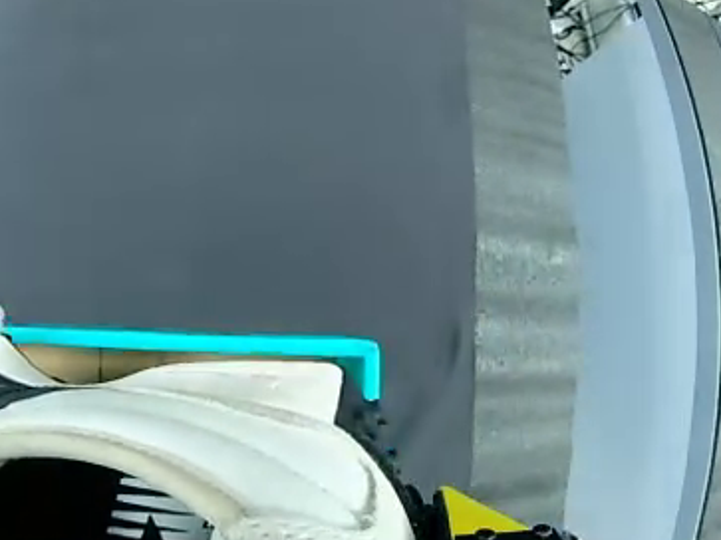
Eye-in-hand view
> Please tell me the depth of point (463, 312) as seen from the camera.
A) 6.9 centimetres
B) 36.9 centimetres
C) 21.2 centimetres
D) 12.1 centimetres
B
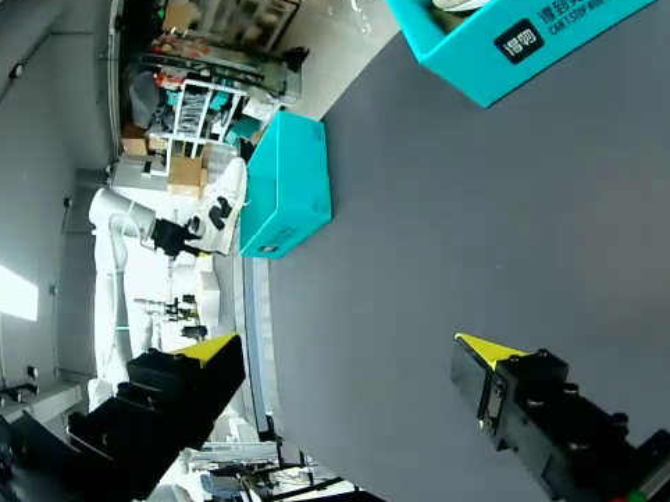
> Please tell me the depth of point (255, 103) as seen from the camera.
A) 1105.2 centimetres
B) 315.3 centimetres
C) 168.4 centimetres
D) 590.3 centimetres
B
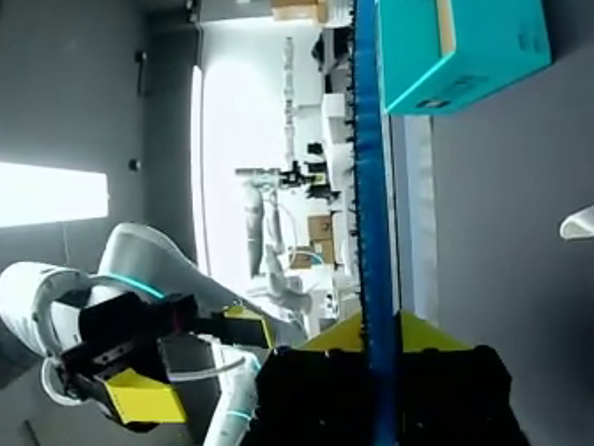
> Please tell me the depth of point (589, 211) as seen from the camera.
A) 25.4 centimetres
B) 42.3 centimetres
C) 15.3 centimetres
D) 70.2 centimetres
C
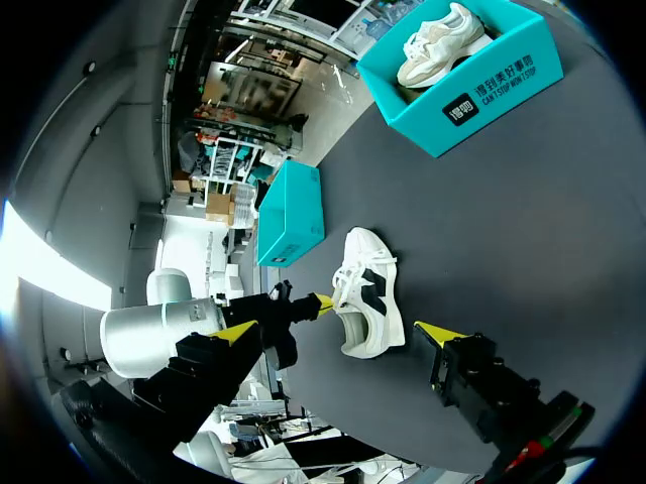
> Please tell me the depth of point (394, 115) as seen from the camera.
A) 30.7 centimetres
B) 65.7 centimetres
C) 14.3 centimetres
A
